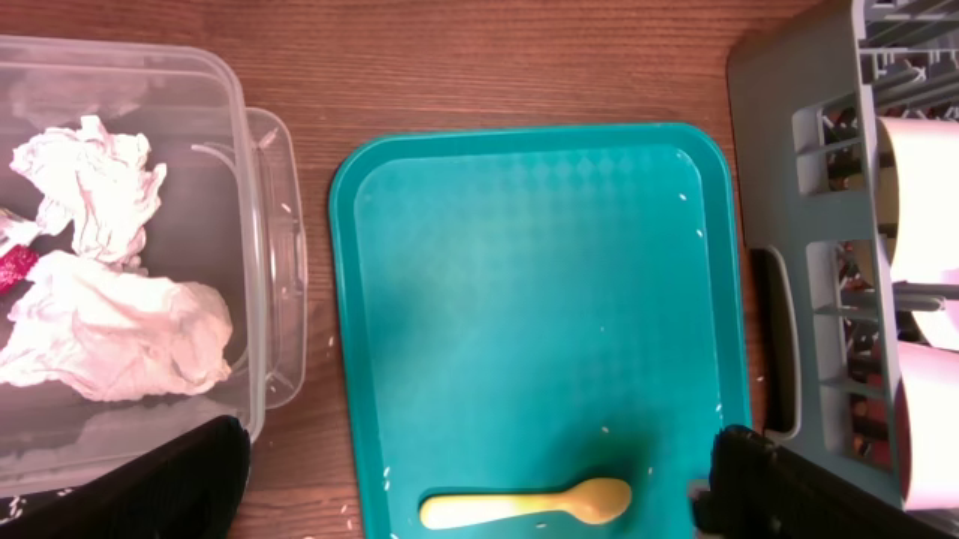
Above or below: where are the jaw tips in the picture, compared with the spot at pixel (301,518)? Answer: In the picture, the jaw tips are above the spot at pixel (301,518).
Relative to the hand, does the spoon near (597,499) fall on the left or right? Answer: Right, that's it.
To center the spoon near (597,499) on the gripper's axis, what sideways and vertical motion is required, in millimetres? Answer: Go 88 millimetres right and 243 millimetres down.
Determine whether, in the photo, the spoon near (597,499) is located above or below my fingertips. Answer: The spoon near (597,499) appears below the fingertips in the photo.
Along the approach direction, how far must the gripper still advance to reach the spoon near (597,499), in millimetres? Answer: Estimated 181 millimetres.
